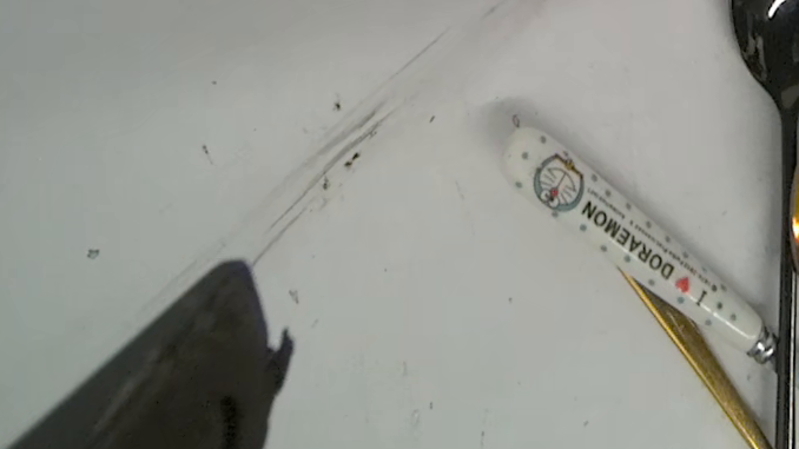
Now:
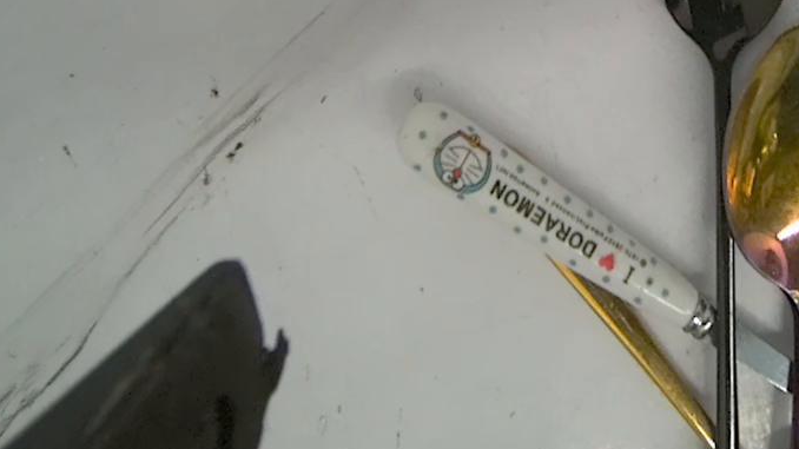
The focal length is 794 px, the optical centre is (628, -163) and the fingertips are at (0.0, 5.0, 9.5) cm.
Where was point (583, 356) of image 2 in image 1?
[653, 373]
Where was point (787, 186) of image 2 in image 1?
out of view
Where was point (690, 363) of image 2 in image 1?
[750, 387]
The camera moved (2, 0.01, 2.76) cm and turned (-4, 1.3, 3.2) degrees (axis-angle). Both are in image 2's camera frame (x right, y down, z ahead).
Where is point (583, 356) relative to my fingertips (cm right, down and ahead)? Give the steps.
Match in image 1: (653, 373)
Lens distortion: small
Corrected for the turn = (653, 373) rotated by (4, -1.3, -3.2) degrees = (661, 294)
Parallax in x = 661 - 583 = 78 px
Pixels from centre = 661 - 628 = 33 px
Depth = (focal length · move right - pixels from centre · move ahead) / parallax = (794 · 2 - 33 · 2.76) / 78 = (1588 - 91.08) / 78 = 1496.92 / 78 = 19.2 cm
Right of the camera ≈ -1.1 cm
Down from the camera ≈ 11.8 cm
Offset = (right, down, depth) - fingertips = (-1.1, 11.8, 19.2) - (0.0, 5.0, 9.5) = (-1.1, 6.8, 9.7) cm
If I closed now, would that point be between the fingertips? no
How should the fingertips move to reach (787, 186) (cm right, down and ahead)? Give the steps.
Match in image 1: out of view, so can't triangulate
Estimated depth ≈ 17.6 cm
Right of the camera ≈ 3.5 cm
Down from the camera ≈ 7.2 cm
Offset = (right, down, depth) - fingertips = (3.5, 7.2, 17.6) - (0.0, 5.0, 9.5) = (3.5, 2.2, 8.1) cm
If I closed now, would that point be between the fingertips? no
